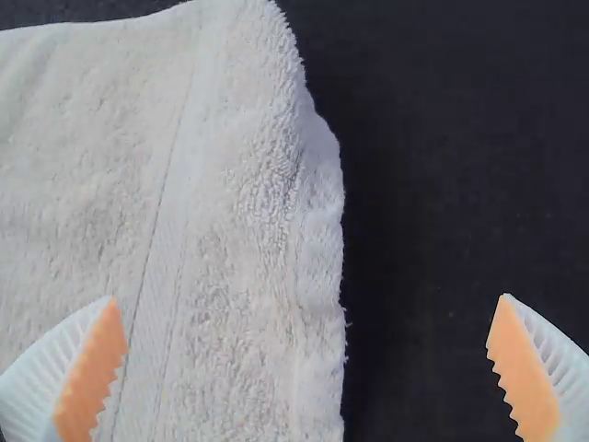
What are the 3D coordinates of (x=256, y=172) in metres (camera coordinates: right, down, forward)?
(-0.016, -0.021, 0.181)

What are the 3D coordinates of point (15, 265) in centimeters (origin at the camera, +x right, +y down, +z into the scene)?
(-13.6, 1.6, 20.4)

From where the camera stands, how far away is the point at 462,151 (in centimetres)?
19.4

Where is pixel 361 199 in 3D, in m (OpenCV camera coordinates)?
(0.023, -0.013, 0.194)

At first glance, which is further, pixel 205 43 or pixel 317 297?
pixel 205 43

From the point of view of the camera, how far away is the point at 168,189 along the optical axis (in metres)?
0.201

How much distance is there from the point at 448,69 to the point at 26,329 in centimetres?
22.3

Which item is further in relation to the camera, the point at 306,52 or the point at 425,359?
the point at 306,52

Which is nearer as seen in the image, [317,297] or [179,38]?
[317,297]

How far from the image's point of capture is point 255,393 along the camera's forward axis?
6.63 inches

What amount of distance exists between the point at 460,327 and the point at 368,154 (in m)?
0.077

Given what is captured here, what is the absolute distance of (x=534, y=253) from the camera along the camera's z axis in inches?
6.93

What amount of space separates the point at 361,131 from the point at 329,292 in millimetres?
73

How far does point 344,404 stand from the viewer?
0.169 m

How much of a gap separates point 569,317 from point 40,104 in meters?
0.274

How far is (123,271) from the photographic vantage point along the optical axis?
19.4cm

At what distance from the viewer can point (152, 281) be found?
190 millimetres

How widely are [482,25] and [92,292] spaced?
21.7 centimetres

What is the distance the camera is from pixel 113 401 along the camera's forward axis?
0.178 m

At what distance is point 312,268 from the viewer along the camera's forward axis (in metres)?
0.168

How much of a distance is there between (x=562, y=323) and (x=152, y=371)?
157mm
